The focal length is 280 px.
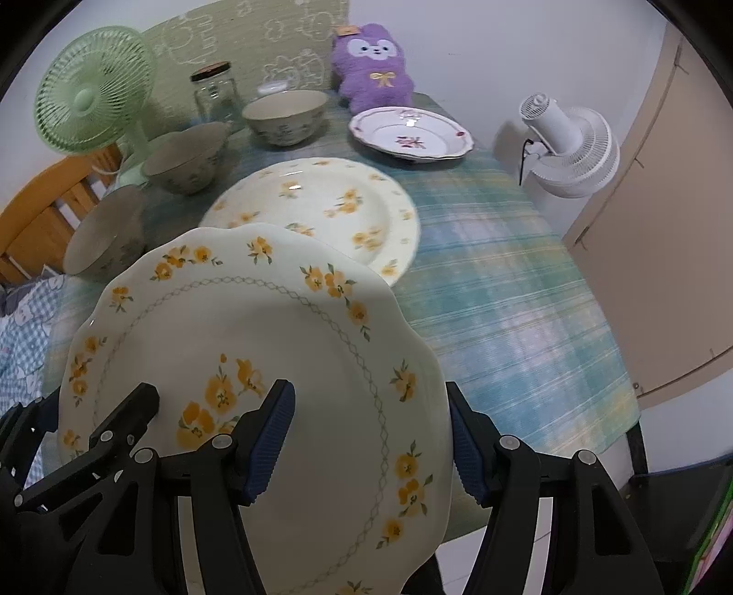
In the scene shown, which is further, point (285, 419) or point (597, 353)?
point (597, 353)

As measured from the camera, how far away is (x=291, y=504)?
11.0 cm

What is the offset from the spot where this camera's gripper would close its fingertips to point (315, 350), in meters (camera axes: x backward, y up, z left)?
(-0.001, 0.019, 0.024)

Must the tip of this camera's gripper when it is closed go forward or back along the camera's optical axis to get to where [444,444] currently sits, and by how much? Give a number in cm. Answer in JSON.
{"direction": "back", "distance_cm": 3.7}

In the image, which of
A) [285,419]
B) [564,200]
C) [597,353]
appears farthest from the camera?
[564,200]

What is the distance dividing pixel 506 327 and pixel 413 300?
0.089m

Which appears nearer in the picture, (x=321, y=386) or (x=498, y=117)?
(x=321, y=386)

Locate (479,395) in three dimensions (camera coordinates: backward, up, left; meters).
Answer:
(-0.201, -0.064, -0.090)

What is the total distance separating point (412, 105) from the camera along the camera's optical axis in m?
0.415

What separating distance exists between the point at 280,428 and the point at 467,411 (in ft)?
0.226

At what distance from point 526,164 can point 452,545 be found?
77.2 cm

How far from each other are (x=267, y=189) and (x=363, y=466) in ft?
0.908

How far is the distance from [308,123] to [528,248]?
1.035 feet

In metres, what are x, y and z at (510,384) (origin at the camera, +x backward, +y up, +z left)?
(-0.204, -0.058, -0.120)

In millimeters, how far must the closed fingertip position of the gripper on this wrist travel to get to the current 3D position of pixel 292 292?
59

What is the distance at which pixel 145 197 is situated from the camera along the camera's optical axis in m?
0.318

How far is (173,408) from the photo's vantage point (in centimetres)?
12.3

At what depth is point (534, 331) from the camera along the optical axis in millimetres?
227

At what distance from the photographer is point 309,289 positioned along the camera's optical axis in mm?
131

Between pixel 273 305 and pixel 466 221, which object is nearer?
pixel 273 305

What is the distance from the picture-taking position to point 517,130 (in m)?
0.622

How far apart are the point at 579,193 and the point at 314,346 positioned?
2.360 ft

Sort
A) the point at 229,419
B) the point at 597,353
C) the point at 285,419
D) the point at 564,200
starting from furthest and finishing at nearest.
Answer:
the point at 564,200
the point at 597,353
the point at 229,419
the point at 285,419

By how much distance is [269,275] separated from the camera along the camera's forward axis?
13.5 centimetres

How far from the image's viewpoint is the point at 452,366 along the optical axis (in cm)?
21.2

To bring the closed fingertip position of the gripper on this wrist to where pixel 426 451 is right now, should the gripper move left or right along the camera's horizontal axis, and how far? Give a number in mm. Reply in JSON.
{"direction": "right", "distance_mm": 22}

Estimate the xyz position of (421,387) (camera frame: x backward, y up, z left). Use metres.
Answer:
(-0.104, -0.028, -0.022)
